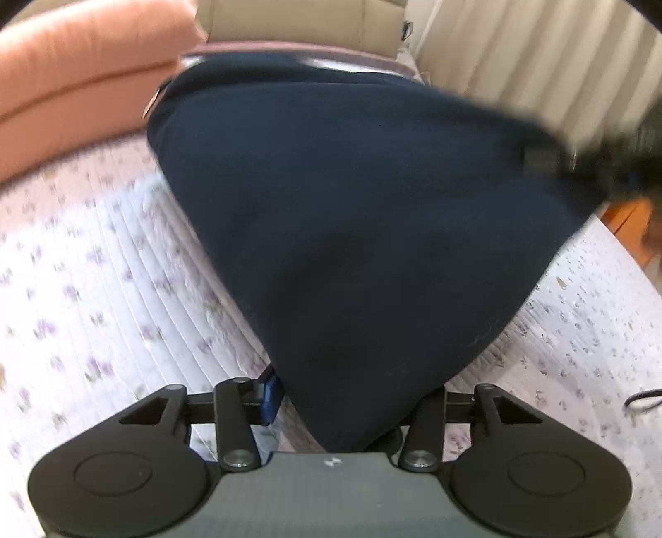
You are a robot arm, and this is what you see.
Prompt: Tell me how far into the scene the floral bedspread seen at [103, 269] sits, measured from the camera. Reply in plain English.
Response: Depth: 16.9 centimeters.

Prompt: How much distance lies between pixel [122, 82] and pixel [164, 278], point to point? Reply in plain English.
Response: It comes to 27.6 centimeters.

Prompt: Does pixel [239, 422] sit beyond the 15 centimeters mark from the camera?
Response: No.

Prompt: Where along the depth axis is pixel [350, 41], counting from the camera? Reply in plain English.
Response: It's 90.6 centimeters away.

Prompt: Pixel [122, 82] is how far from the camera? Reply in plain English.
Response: Approximately 23.2 centimeters.

